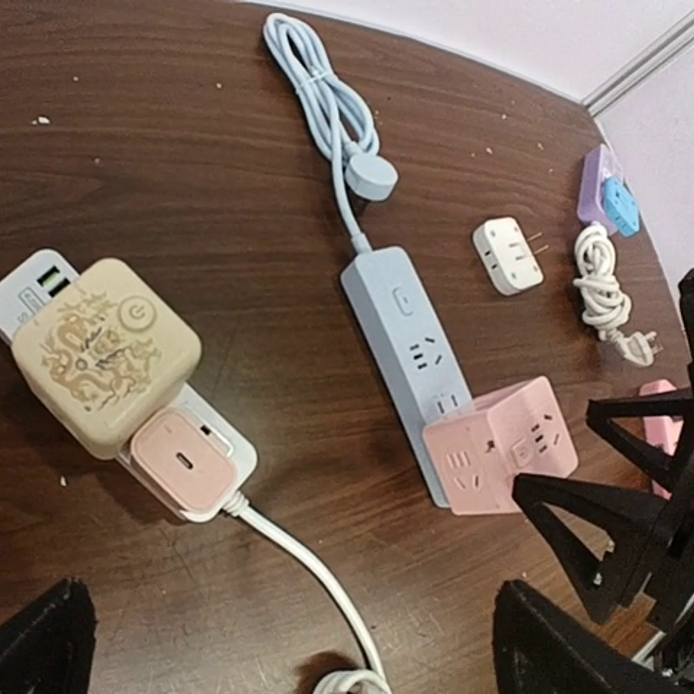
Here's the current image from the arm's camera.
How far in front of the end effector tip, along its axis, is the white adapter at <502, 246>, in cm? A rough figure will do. 32 cm
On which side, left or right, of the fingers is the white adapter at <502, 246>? Right
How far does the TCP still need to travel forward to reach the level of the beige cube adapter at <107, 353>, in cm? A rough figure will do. 9 cm
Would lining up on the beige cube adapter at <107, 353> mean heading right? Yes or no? No
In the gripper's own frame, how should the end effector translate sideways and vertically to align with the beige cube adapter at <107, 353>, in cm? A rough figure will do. 7 cm left, 2 cm up
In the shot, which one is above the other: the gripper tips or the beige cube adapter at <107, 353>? The beige cube adapter at <107, 353>
